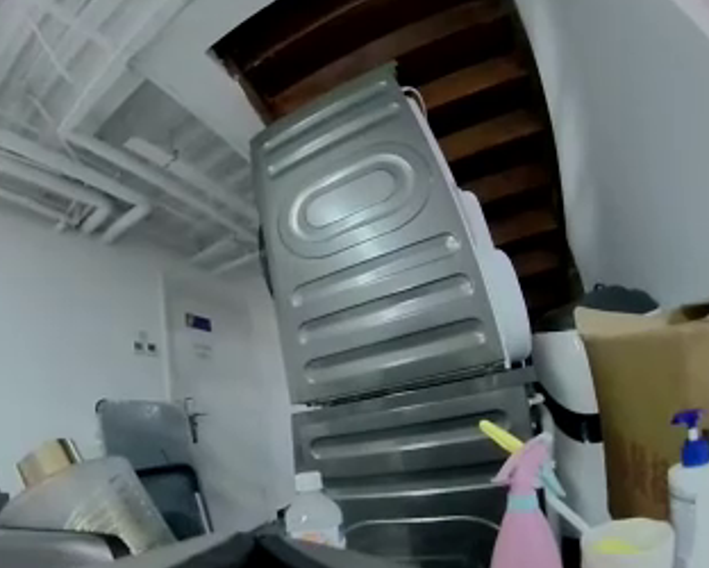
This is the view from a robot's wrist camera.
<question>Of the point at [137, 450] and the point at [357, 348], which one is farther from the camera? Tell me briefly.</question>
<answer>The point at [137, 450] is more distant.</answer>
<question>Of the point at [471, 516] and the point at [148, 148], which one is farther from the camera? Tell me briefly.</question>
<answer>The point at [148, 148] is more distant.</answer>
<question>Of the point at [35, 485] and the point at [376, 478], which one is farther from the camera? Tell me briefly.</question>
<answer>The point at [376, 478] is more distant.</answer>
<question>Depth estimate for the point at [207, 310], please. Measure in cm. Tell me briefly.</question>
<answer>That's 275.8 cm.</answer>
<question>How much distance lies between the point at [357, 348] and the point at [376, 478], point to point (cm)? Tell me briefly.</question>
<answer>It comes to 27.8 cm.</answer>
